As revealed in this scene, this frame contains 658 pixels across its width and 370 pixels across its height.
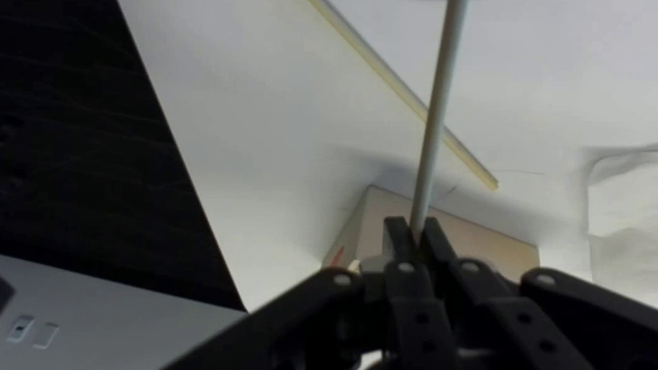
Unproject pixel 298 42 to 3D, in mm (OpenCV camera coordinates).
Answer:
(-17, -79, 255)

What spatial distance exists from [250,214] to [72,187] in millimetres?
2000

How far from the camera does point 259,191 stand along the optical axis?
37.5cm

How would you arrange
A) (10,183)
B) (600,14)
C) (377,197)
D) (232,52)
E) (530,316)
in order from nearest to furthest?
(530,316), (600,14), (232,52), (377,197), (10,183)

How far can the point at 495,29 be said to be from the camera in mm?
227

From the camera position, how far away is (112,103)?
1568 mm

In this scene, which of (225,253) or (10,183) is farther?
(10,183)

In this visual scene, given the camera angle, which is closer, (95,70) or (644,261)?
(644,261)

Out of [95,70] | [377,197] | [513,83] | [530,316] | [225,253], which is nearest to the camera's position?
[530,316]

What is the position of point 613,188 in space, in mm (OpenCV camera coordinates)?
(168, 2, 272)

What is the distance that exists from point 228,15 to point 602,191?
0.787 feet

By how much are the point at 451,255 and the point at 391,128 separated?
0.537 ft

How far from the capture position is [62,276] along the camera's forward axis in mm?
2829

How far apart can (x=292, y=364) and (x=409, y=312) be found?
0.028 meters

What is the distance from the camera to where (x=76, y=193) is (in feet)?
6.937

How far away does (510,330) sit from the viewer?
9.3 centimetres

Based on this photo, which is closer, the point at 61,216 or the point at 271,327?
the point at 271,327

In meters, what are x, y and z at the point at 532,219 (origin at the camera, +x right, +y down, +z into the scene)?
(0.146, 0.025, 0.330)

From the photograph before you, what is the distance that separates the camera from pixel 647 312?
0.106m

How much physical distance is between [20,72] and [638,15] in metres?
1.806

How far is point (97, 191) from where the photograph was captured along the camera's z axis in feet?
6.780

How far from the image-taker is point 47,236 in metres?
2.564

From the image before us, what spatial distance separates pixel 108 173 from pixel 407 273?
203.7 centimetres
